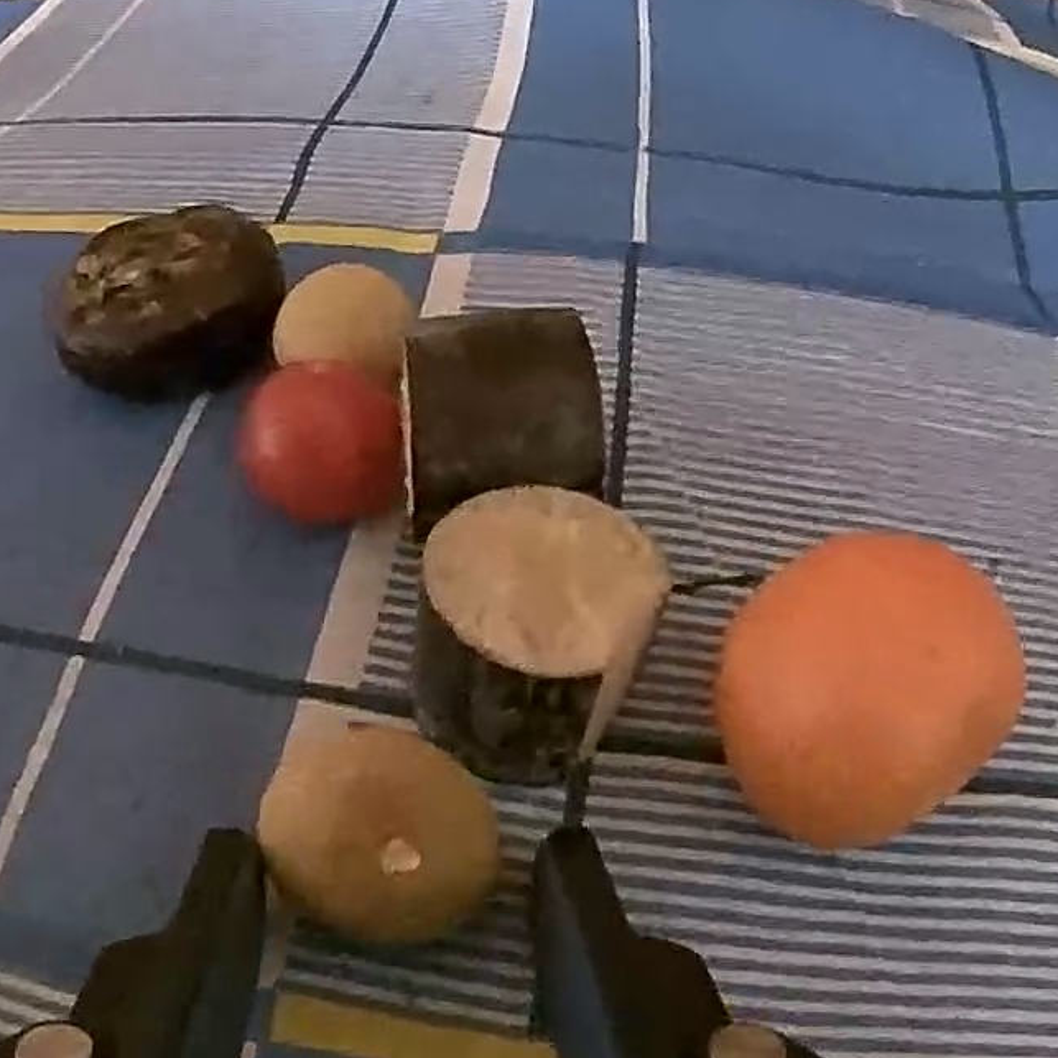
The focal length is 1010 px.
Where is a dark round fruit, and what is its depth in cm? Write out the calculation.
Position in the image: (167, 303)
Opposite edges: (53, 328), (286, 281)
Span in the image = sqrt((286 - 53)^2 + (328 - 281)^2) = 238 px
Real span ≈ 4.3 cm
Distance from the camera = focal length * real span / span in the image = 1010 * 4.3 / 238 = 18.2 cm
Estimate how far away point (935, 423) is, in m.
0.165
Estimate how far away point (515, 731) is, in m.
0.125
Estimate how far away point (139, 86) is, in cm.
25.7
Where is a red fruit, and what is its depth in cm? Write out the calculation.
Position in the image: (321, 430)
Opposite edges: (319, 361), (319, 524)
Span in the image = 524 - 361 = 163 px
Real span ≈ 2.5 cm
Distance from the camera = focal length * real span / span in the image = 1010 * 2.5 / 163 = 15.5 cm
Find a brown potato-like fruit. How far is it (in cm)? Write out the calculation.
Position in the image: (377, 831)
Opposite edges: (275, 773), (485, 899)
Span in the image = sqrt((485 - 275)^2 + (899 - 773)^2) = 245 px
Real span ≈ 2.8 cm
Distance from the camera = focal length * real span / span in the image = 1010 * 2.8 / 245 = 11.5 cm
